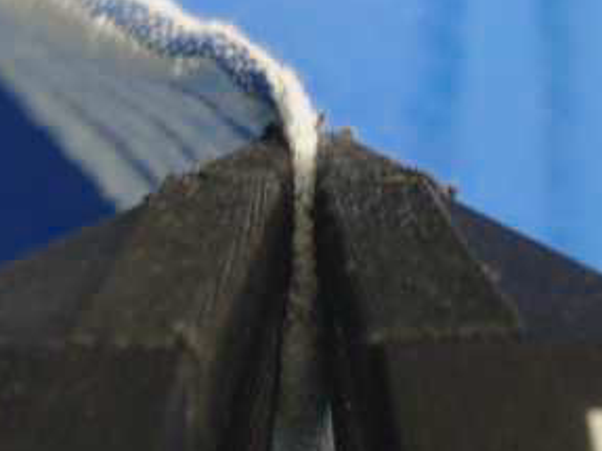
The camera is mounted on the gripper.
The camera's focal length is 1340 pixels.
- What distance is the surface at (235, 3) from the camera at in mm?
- 307 millimeters
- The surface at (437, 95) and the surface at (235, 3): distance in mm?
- 51 millimeters
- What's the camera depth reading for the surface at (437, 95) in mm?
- 309 millimeters
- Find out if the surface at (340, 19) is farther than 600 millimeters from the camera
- No
